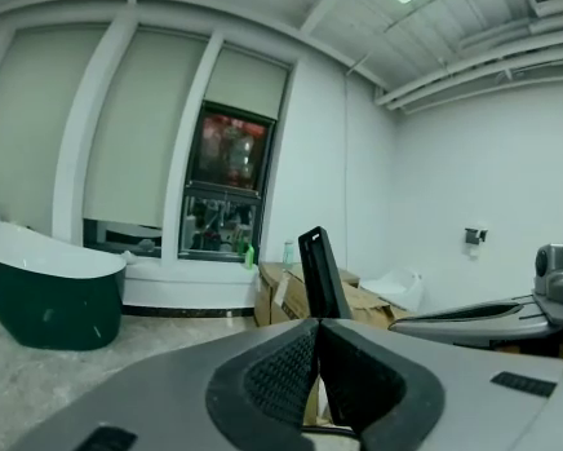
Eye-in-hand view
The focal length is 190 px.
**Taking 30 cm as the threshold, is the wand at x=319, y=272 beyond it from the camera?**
Nope

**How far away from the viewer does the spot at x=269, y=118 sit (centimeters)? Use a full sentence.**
Seen from the camera, the spot at x=269, y=118 lies at a depth of 177.7 cm.

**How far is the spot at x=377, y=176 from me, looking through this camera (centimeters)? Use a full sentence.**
The spot at x=377, y=176 appears at a camera distance of 203.8 cm.

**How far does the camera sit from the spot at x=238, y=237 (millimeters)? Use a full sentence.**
The distance from the camera to the spot at x=238, y=237 is 1913 mm.

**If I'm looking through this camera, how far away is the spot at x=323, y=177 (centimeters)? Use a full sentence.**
The z-distance from the camera to the spot at x=323, y=177 is 180.5 cm.

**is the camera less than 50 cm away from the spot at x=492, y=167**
Nope

